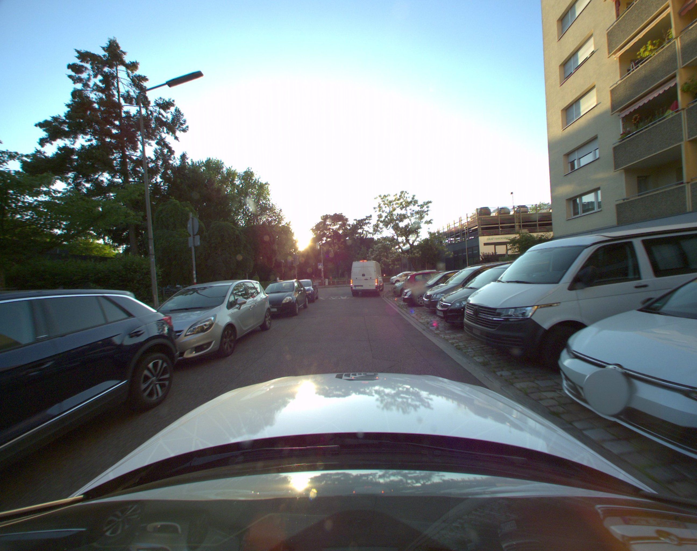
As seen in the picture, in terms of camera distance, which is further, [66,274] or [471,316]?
[66,274]

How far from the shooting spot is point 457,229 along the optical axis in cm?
4758

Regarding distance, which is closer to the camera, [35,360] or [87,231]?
[35,360]

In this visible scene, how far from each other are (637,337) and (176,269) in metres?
18.2

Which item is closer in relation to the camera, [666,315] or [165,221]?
[666,315]

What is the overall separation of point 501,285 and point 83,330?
574 centimetres

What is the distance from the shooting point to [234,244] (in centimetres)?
1745

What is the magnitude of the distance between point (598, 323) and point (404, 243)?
125 ft

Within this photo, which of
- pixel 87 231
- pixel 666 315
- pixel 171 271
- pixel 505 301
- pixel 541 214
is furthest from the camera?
pixel 541 214

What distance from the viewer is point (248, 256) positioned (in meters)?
17.7

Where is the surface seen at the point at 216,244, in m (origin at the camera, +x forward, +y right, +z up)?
(16.66, -8.77, 1.82)

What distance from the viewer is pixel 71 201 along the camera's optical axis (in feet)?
30.8

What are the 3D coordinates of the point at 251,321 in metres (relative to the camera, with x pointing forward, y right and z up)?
(6.75, -2.63, -1.22)

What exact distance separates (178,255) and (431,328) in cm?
1475

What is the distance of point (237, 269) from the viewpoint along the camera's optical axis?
17.4 meters

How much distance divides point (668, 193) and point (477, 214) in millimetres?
27745

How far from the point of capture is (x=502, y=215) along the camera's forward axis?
37.0 metres

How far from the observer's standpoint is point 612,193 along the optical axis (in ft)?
43.4

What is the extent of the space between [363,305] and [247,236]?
10517mm

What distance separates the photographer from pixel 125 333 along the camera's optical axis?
2.97 metres

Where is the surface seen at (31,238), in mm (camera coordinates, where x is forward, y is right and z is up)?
(8588, -10589, 1154)

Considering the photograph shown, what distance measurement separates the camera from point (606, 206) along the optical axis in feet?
44.7

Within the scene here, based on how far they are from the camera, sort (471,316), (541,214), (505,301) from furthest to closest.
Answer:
(541,214)
(471,316)
(505,301)
